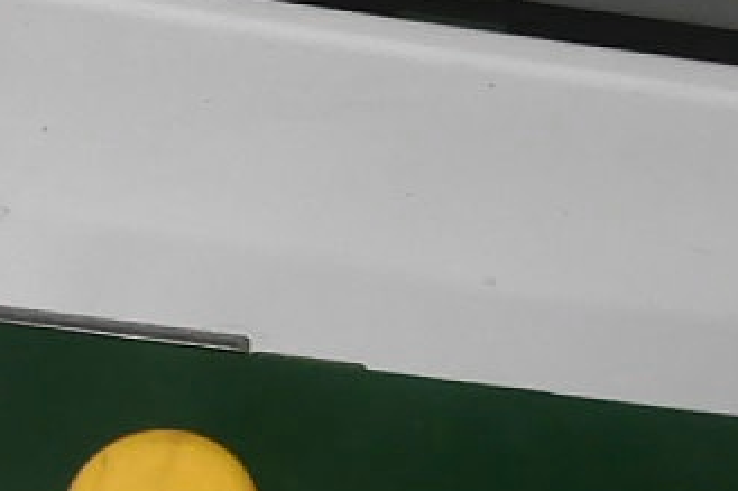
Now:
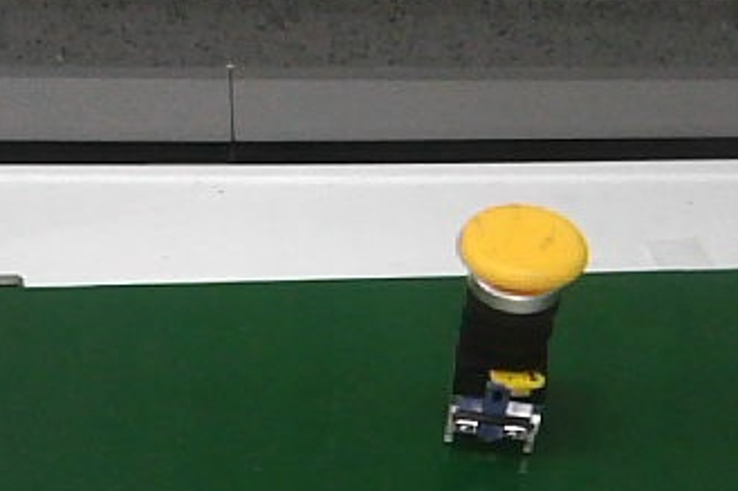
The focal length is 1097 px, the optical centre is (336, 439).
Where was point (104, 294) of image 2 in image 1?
[355, 377]
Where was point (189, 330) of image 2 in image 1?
[463, 464]
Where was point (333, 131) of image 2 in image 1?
[658, 10]
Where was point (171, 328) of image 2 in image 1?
[439, 455]
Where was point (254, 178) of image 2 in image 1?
[537, 66]
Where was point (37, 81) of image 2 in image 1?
out of view
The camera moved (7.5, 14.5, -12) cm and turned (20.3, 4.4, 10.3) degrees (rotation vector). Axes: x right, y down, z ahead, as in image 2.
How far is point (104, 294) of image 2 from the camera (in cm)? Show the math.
In image 1: (355, 377)
Lens distortion: small
Without the rotation = (355, 377) rotated by (-20.3, -4.4, -10.3) degrees = (294, 779)
Shift in y = 779 - 294 = 485 px
Pixels from centre = 779 - 439 = 340 px
Depth = (focal length * move down - pixels from centre * move ahead) / shift = (1097 * 14.5 - 340 * (-12)) / 485 = (15906.5 - (-4080)) / 485 = 19986.5 / 485 = 41.2 cm
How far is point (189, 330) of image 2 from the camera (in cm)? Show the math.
In image 1: (463, 464)
Lens distortion: small
Without the rotation = (463, 464) rotated by (-20.3, -4.4, -10.3) degrees = (423, 852)
Shift in y = 852 - 330 = 522 px
Pixels from centre = 852 - 439 = 413 px
Depth = (focal length * move down - pixels from centre * move ahead) / shift = (1097 * 14.5 - 413 * (-12)) / 522 = (15906.5 - (-4956)) / 522 = 20862.5 / 522 = 40.0 cm
